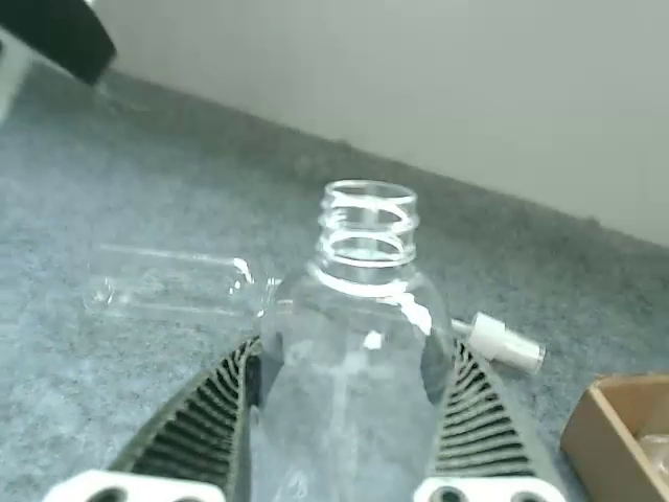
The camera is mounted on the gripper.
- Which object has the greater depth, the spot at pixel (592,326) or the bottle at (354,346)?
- The spot at pixel (592,326).
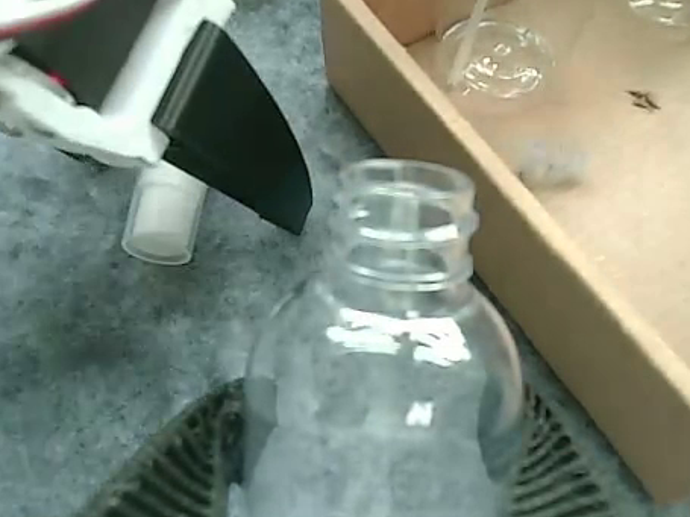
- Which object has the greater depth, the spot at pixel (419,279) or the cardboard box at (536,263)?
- The cardboard box at (536,263).
